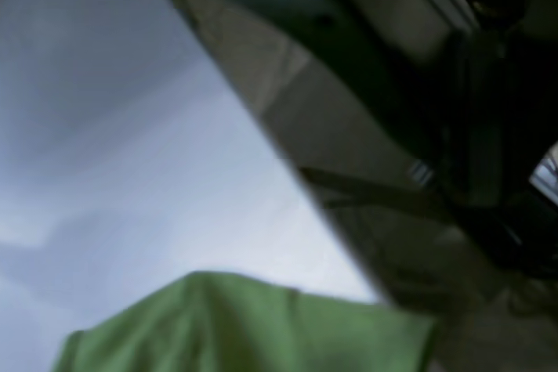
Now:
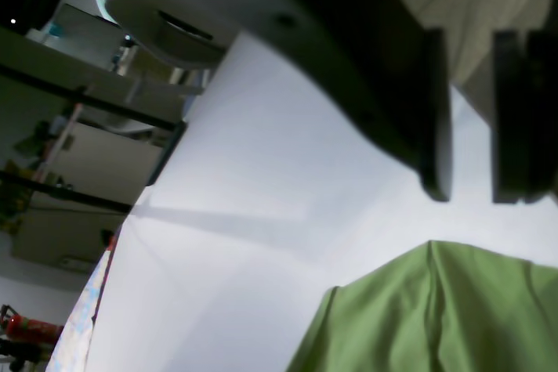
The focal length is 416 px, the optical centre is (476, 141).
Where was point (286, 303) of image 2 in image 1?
[30, 348]
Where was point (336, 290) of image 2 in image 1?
[80, 336]
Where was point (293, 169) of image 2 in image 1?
[37, 183]
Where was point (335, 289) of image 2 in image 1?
[78, 334]
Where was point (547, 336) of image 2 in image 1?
[306, 367]
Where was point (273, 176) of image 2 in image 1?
[14, 191]
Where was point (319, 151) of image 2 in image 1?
[70, 162]
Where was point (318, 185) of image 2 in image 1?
[66, 205]
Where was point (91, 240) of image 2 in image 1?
out of view
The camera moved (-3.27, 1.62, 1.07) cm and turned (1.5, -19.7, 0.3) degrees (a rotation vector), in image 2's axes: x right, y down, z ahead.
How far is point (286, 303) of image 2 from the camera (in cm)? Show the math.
Same point in image 1: (30, 348)
Lens distortion: too large to triangulate
Depth ≈ 30.6 cm
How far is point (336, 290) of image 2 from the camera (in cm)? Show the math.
Same point in image 1: (80, 336)
Lens distortion: small
With the camera's turn undone = (80, 336) rotated by (-1.5, 19.7, -0.3) degrees = (290, 308)
Parallax in x = 290 − 336 = -46 px
Pixels from centre = 290 − 476 = -186 px
Depth = (focal length × move right − pixels from centre × move ahead) ÷ parallax = (416 × (-3.27) − (-186) × 1.07) ÷ (-46) = (-1360.32 − (-199.02)) ÷ (-46) = -1161.3 ÷ (-46) = 25.2 cm
